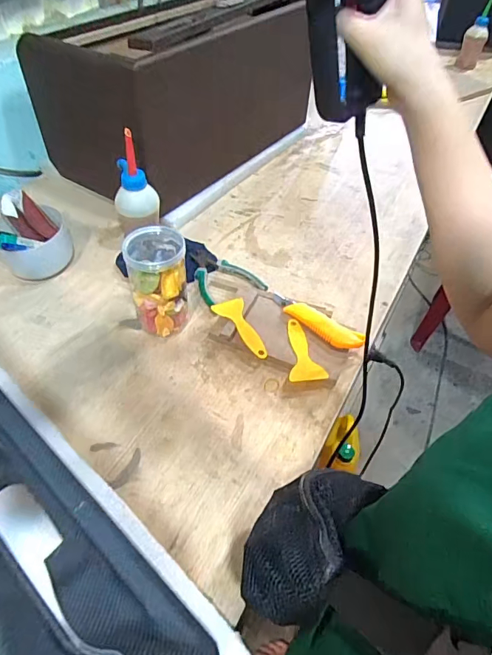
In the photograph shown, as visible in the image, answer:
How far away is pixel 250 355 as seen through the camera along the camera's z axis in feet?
2.172

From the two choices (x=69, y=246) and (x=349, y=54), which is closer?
(x=349, y=54)

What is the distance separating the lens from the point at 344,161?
112.2cm

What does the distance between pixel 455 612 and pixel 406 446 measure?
141.6cm

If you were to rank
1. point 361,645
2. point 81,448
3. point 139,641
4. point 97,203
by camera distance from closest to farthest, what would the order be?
point 139,641
point 361,645
point 81,448
point 97,203

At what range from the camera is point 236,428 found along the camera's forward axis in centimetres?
58.4

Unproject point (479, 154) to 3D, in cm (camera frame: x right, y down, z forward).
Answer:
(20.4, -15.1, 39.0)

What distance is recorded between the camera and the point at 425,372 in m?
1.781

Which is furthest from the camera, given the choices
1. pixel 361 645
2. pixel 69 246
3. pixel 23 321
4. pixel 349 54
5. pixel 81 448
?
pixel 69 246

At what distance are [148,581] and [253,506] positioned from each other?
0.325 meters

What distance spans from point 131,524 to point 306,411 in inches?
10.83

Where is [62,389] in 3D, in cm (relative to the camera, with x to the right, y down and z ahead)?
(-26.1, 8.9, 60.8)

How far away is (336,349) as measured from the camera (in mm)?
668

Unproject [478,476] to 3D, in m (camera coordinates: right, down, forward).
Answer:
(0.111, 0.071, 0.208)

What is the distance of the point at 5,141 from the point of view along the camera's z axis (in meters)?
0.935

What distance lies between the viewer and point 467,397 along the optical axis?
1689 millimetres

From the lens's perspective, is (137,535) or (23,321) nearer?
(137,535)

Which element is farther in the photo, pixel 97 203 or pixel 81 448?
pixel 97 203

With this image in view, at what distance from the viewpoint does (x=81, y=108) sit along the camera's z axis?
2.817 ft

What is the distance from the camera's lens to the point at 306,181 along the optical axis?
3.507ft

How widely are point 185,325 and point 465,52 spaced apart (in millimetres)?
1737

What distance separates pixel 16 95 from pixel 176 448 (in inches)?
32.38

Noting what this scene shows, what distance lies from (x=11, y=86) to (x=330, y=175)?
72.3 cm
